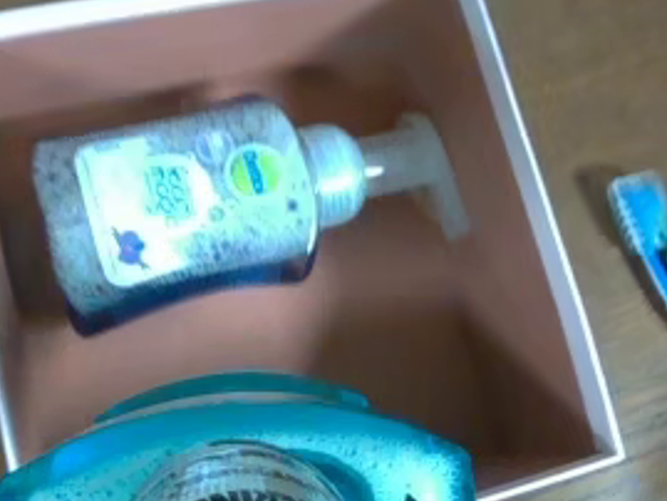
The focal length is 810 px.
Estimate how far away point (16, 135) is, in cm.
35.5
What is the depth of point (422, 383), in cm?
35.1
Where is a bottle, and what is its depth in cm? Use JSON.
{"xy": [189, 202], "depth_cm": 30.8}
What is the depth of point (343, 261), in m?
0.359
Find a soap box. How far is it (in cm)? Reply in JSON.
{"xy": [432, 323], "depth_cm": 35.7}
